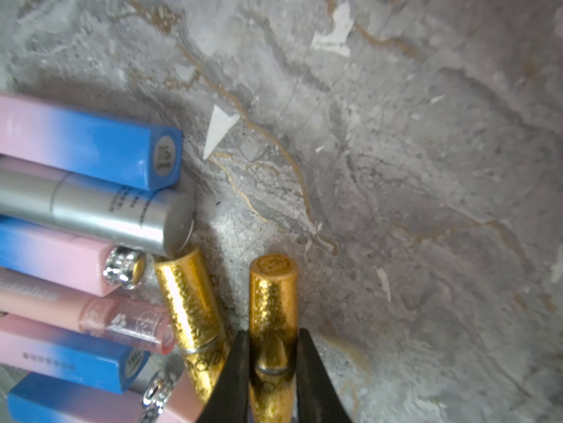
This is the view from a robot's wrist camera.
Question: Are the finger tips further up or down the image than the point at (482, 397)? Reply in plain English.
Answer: The finger tips are further up in the image.

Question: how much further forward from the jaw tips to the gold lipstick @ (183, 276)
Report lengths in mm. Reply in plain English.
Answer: Depth-wise, along the approach, the gold lipstick @ (183, 276) lies in front of the fingers by 6 millimetres.

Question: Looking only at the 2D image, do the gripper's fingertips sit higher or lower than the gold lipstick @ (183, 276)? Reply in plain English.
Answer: In the 2D image, the gripper's fingertips appear lower than the gold lipstick @ (183, 276).

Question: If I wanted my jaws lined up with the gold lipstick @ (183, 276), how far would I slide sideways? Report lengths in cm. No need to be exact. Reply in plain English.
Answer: The side offset from the fingertips to the gold lipstick @ (183, 276) works out to 3 centimetres left.

